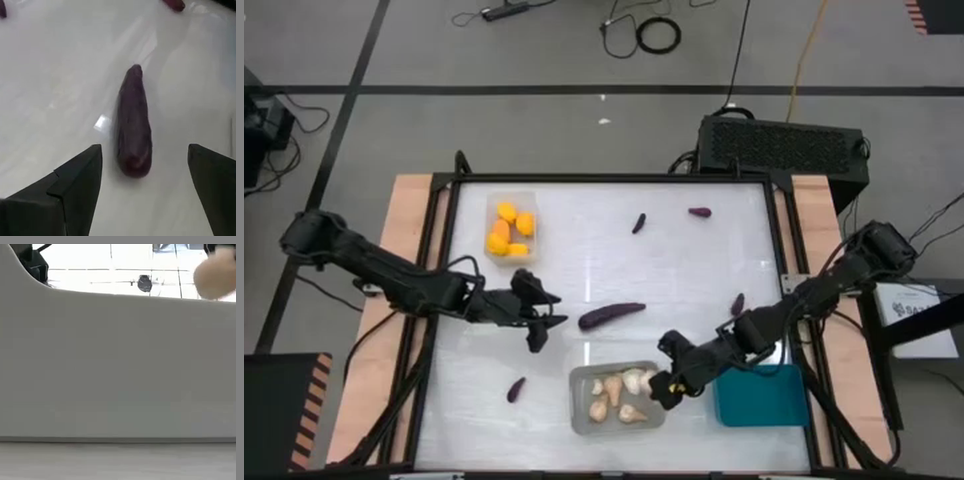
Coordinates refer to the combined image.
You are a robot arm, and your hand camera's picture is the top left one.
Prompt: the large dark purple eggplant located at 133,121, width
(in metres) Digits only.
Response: 0.032

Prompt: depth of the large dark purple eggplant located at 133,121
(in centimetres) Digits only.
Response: 20.7

